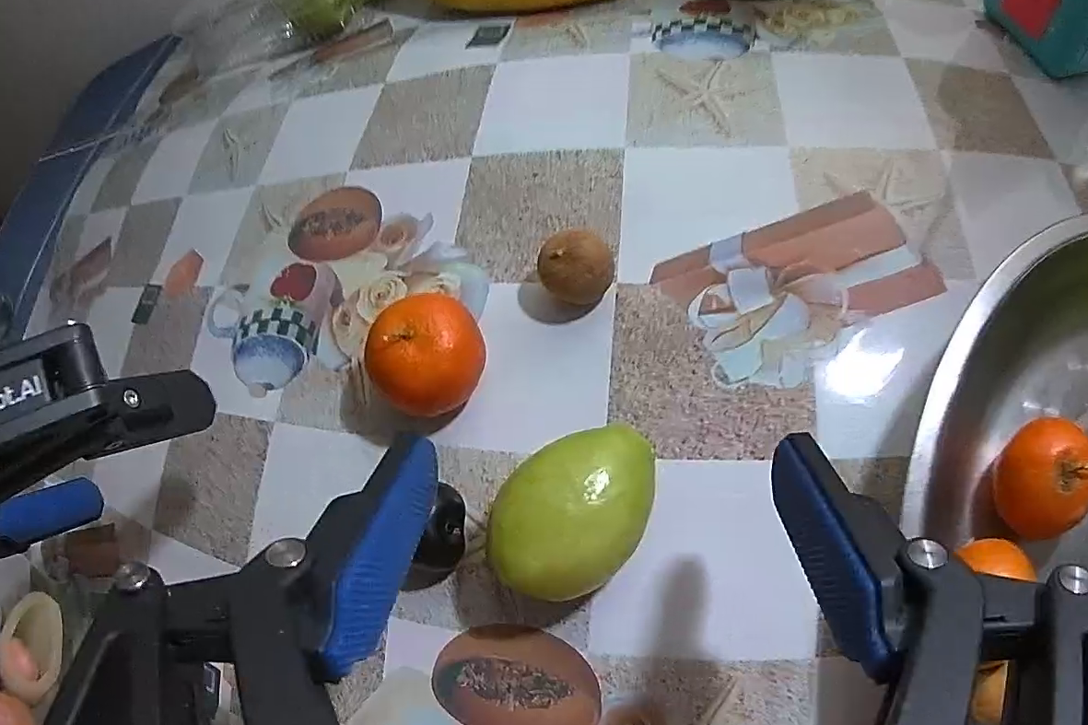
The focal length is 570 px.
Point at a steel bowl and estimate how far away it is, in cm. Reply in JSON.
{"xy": [1050, 335], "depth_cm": 15.2}
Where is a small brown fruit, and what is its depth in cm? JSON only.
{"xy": [574, 264], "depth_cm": 17.9}
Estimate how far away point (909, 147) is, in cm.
20.3
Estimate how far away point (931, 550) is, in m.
0.070
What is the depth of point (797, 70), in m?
0.232
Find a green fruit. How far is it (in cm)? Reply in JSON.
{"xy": [568, 514], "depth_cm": 13.2}
